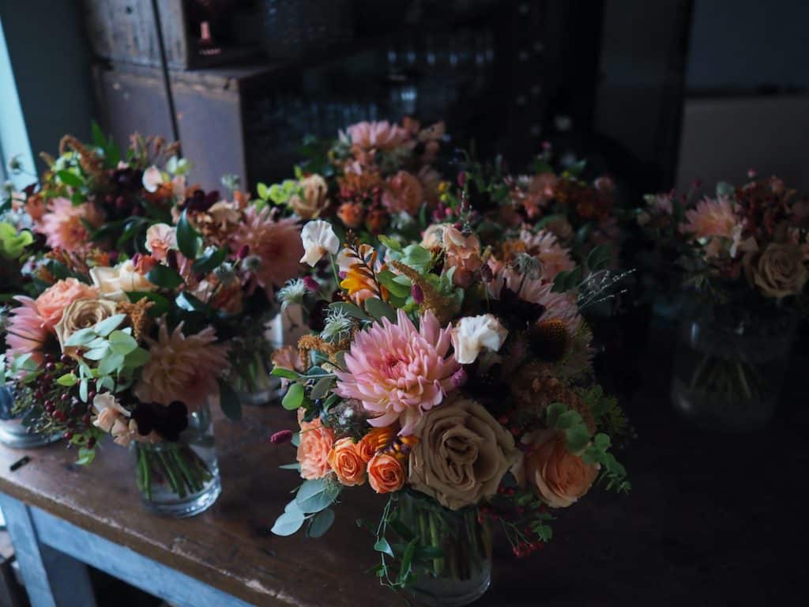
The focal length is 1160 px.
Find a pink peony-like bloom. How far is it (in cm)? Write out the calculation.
Pixel: (400, 370)
Opposite edges: (344, 397), (449, 331)
Apparent span = sqrt((449 - 344)^2 + (397 - 331)^2) = 124 px
Actual span: about 10.6 cm
Depth = focal length * actual span / apparent span = 1160 * 10.6 / 124 = 99.2 cm
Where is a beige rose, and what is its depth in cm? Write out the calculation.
Pixel: (460, 454)
Opposite edges: (435, 499), (484, 409)
Apparent span = sqrt((484 - 435)^2 + (499 - 409)^2) = 102 px
Actual span: about 8.8 cm
Depth = focal length * actual span / apparent span = 1160 * 8.8 / 102 = 100.1 cm
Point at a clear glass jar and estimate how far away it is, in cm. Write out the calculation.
Pixel: (731, 368)
Opposite edges: (680, 412), (794, 316)
Apparent span = sqrt((794 - 680)^2 + (412 - 316)^2) = 149 px
Actual span: about 18.1 cm
Depth = focal length * actual span / apparent span = 1160 * 18.1 / 149 = 140.9 cm
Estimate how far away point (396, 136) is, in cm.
151.9
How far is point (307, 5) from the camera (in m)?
1.813
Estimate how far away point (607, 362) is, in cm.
129.1
